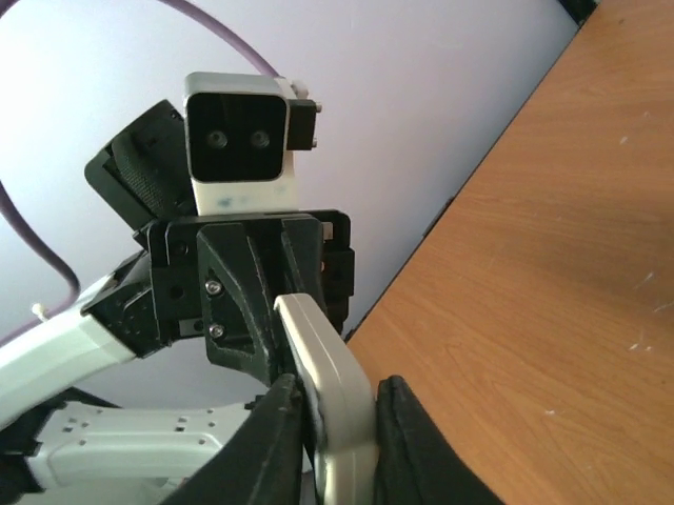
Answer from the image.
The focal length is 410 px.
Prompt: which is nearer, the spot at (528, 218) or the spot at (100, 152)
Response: the spot at (100, 152)

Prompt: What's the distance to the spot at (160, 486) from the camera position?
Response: 719 millimetres

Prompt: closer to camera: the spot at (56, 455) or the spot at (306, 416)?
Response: the spot at (306, 416)

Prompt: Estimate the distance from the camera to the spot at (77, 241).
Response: 600 millimetres

